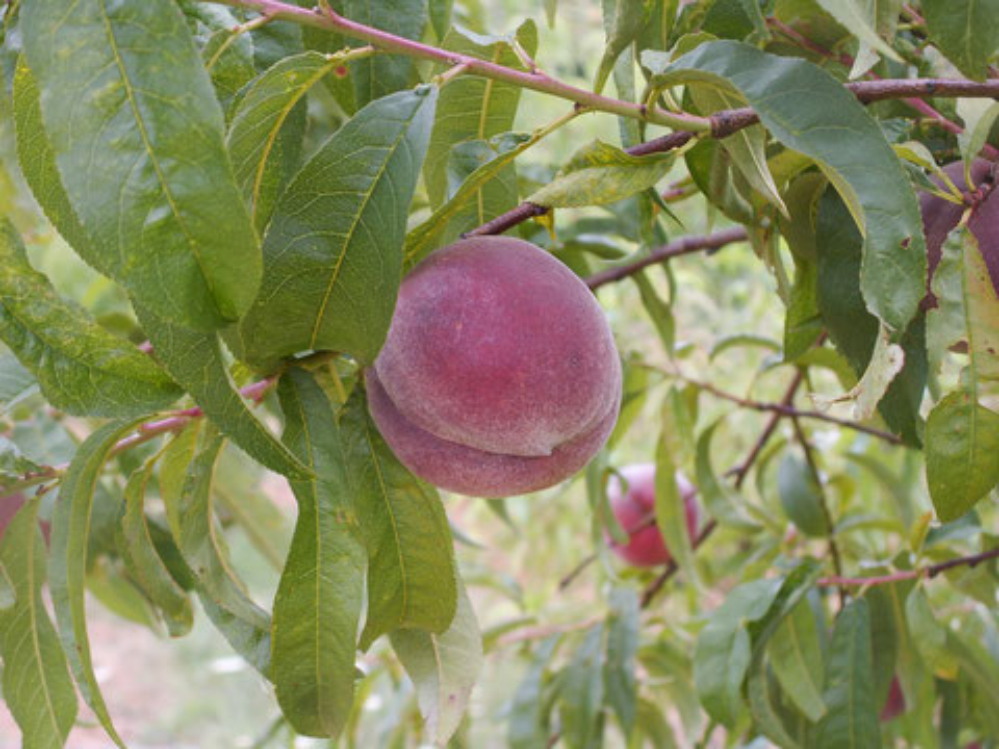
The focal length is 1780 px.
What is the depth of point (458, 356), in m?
0.472
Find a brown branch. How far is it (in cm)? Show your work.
Pixel: (737, 483)
Edges: (646, 606), (804, 373)
Size in the image = sqrt((804 - 646)**2 + (606 - 373)**2) = 282 px
Actual size ~ 14.0 cm
Depth = focal length * actual size / size in the image = 1780 * 14.0 / 282 = 88.4 cm
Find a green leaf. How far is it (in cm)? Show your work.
Pixel: (319, 573)
Edges: (306, 373), (319, 735)
Size in the image = sqrt((319 - 306)**2 + (735 - 373)**2) = 362 px
Actual size ~ 9.8 cm
Depth = focal length * actual size / size in the image = 1780 * 9.8 / 362 = 48.2 cm
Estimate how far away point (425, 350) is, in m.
0.476
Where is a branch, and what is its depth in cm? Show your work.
Pixel: (144, 433)
Edges: (5, 492), (277, 377)
Size in the image = sqrt((277 - 5)**2 + (492 - 377)**2) = 295 px
Actual size ~ 8.7 cm
Depth = focal length * actual size / size in the image = 1780 * 8.7 / 295 = 52.5 cm
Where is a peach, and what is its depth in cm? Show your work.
Pixel: (496, 371)
Edges: (492, 496), (498, 238)
Size in the image = sqrt((498 - 492)**2 + (496 - 238)**2) = 258 px
Actual size ~ 6.9 cm
Depth = focal length * actual size / size in the image = 1780 * 6.9 / 258 = 47.6 cm
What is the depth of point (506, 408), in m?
0.473
